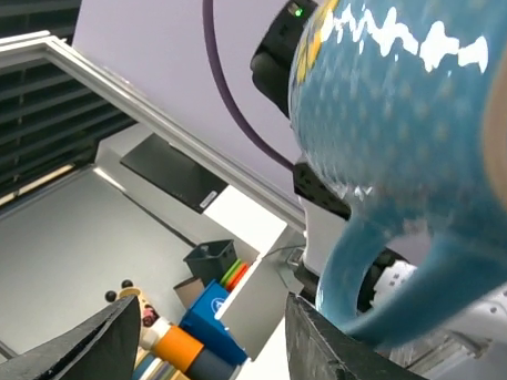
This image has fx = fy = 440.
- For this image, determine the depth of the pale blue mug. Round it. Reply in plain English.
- The camera is 7 centimeters from the pale blue mug.
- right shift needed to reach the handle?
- Yes
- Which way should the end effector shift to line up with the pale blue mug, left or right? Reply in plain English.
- Confirmed: right.
